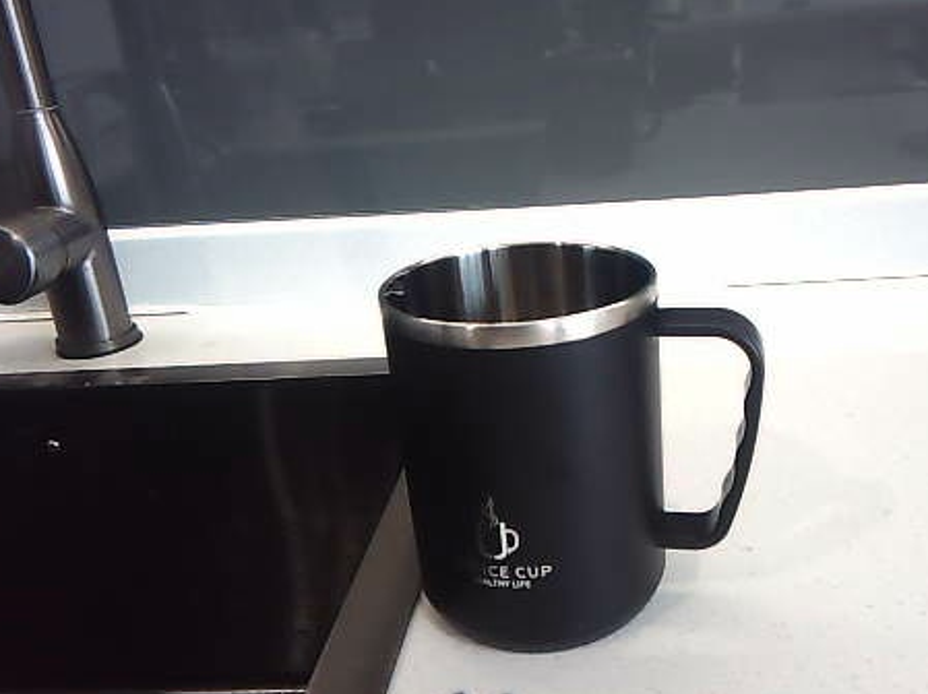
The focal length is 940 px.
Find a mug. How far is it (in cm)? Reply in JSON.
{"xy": [523, 348], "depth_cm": 24.6}
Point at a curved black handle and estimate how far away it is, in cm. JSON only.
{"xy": [683, 529], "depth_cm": 29.9}
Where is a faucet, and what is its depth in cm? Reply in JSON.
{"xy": [50, 248], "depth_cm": 51.1}
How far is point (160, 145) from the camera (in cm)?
60.3
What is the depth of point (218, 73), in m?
0.58
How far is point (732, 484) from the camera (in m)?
0.29
